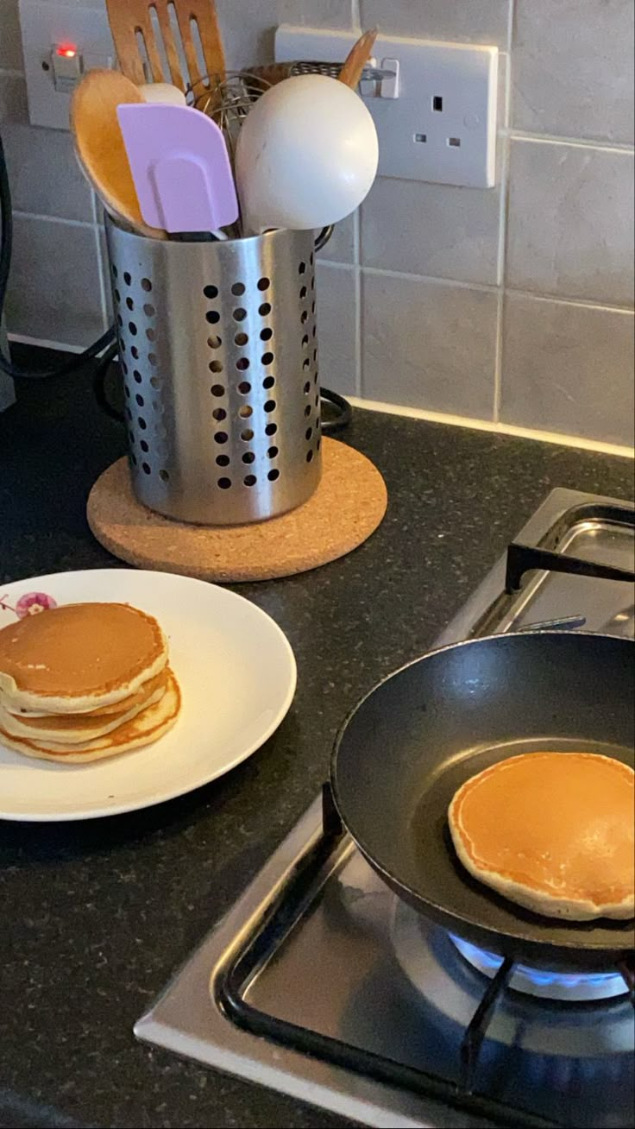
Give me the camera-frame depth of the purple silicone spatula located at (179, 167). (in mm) 1173 millimeters
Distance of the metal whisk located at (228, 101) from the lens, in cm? 126.2 centimeters
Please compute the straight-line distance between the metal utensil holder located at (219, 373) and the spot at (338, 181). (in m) 0.150 meters
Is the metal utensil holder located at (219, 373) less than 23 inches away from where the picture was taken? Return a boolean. false
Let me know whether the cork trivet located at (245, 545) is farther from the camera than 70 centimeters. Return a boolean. true
